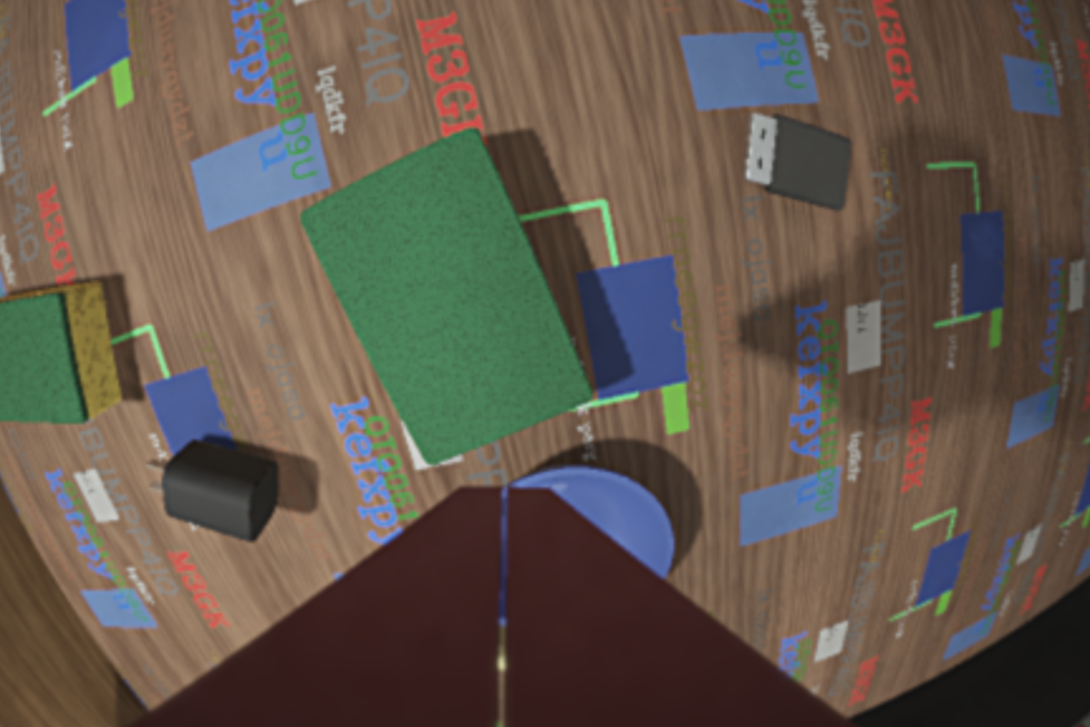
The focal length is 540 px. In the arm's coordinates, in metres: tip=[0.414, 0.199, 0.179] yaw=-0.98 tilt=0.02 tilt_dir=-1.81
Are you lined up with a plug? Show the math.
Plug: at (796, 160)
Going straight down, the gripper lands at: (502, 356)
Gap right in the picture ≈ 0.123 m
Gap up in the picture ≈ 0.083 m
Picture right, in the arm's axes = (cos(yaw), sin(yaw)) = (cos(-0.98), sin(-0.98)) = (0.557, -0.830)
Picture up, in the arm's axes = (-sin(yaw), cos(yaw)) = (0.830, 0.557)
Move = gap right × picture right + gap up × picture up = 0.123 × (0.557, -0.830) + 0.083 × (0.830, 0.557) = (0.137, -0.056) m
New position = tip + move = (0.414, 0.199) + (0.137, -0.056) = (0.551, 0.143) m
Distance to move = √(0.137² + (-0.056)²) = 0.148 m
Lined up (within 0.02 m)? 0.148 ≥ 0.02, so no
